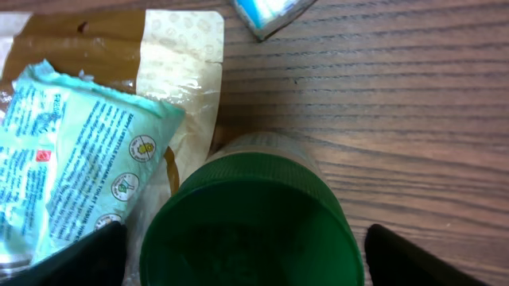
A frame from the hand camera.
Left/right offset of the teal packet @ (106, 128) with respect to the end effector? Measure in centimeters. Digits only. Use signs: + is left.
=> 6.7
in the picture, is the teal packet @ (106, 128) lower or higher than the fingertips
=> higher
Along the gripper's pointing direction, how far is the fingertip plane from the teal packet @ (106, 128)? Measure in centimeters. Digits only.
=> 3.7
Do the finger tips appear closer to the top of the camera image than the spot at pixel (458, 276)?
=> yes
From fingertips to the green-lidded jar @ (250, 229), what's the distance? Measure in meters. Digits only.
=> 0.026
